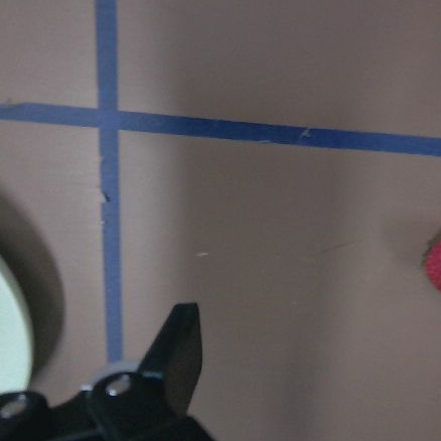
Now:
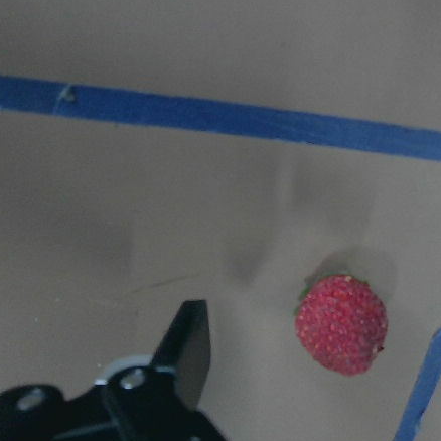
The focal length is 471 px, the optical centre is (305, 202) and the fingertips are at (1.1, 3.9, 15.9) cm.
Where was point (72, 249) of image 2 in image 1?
[295, 224]
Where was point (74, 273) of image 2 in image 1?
[293, 240]
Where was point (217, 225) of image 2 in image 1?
[378, 208]
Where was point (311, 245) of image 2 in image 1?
[431, 219]
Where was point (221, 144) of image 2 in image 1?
[385, 158]
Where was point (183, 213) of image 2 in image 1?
[359, 201]
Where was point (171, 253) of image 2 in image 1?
[349, 226]
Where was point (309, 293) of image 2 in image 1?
[432, 248]
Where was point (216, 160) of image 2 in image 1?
[382, 168]
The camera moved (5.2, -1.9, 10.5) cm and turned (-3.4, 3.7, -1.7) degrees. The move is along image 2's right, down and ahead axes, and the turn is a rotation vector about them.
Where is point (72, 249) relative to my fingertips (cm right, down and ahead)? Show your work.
In image 1: (295, 224)
Lens distortion: small
Corrected for the turn = (295, 224) rotated by (3.4, -3.7, 1.7) degrees = (264, 195)
Shift in x = 264 - 72 = 192 px
Pixels from centre = 264 - 305 = -41 px
Depth = (focal length * move right - pixels from centre * move ahead) / shift = (471 * 5.2 - (-41) * 10.5) / 192 = (2449.2 - (-430.5)) / 192 = 2879.7 / 192 = 15.0 cm
Right of the camera = (x - centre x) * depth / focal length = (72 - 305) * 15.0 / 471 = -7.4 cm
Down from the camera = (y - centre y) * depth / focal length = (249 - 202) * 15.0 / 471 = 1.5 cm
Offset = (right, down, depth) - fingertips = (-7.4, 1.5, 15.0) - (1.1, 3.9, 15.9) = (-8.5, -2.4, -0.9) cm
Would closing now pinch that exact spot? no
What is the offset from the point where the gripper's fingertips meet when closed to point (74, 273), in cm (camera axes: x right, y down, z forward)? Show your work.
In image 1: (293, 240)
Lens distortion: small
Corrected for the turn = (293, 240) rotated by (3.4, -3.7, 1.7) degrees = (262, 211)
Shift in x = 262 - 74 = 188 px
Pixels from centre = 262 - 305 = -43 px
Depth = (focal length * move right - pixels from centre * move ahead) / shift = (471 * 5.2 - (-43) * 10.5) / 188 = (2449.2 - (-451.5)) / 188 = 2900.7 / 188 = 15.4 cm
Right of the camera = (x - centre x) * depth / focal length = (74 - 305) * 15.4 / 471 = -7.6 cm
Down from the camera = (y - centre y) * depth / focal length = (273 - 202) * 15.4 / 471 = 2.3 cm
Offset = (right, down, depth) - fingertips = (-7.6, 2.3, 15.4) - (1.1, 3.9, 15.9) = (-8.7, -1.6, -0.5) cm
Would closing now pinch that exact spot? no
